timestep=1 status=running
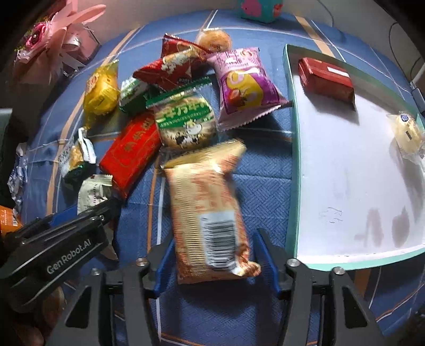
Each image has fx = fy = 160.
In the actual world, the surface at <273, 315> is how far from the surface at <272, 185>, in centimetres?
~11.6 cm

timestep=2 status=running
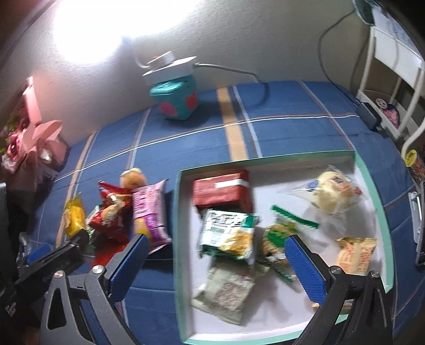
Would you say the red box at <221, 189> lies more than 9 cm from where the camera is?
Yep

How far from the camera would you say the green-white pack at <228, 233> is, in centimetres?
~17.1 cm

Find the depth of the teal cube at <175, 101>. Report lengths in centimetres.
~28.7 cm

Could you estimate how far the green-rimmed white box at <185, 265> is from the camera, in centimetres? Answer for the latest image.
~18.8 cm

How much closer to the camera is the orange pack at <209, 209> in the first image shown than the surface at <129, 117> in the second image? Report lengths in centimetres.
30.4 cm

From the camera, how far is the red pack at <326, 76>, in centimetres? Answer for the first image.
~11.3 cm

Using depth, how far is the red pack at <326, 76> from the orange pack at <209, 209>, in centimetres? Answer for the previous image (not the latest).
~17.8 cm

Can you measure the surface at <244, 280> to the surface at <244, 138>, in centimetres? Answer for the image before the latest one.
~12.1 cm

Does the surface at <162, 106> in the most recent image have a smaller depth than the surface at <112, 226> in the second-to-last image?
Nope

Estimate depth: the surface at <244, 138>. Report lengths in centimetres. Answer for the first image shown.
~14.0 cm

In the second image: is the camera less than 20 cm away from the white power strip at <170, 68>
Nope

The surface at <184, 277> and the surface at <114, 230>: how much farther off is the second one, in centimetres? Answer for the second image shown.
~3.0 cm

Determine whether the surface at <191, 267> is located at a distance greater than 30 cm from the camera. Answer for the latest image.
Nope

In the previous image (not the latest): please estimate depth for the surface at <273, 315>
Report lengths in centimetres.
~10.4 cm

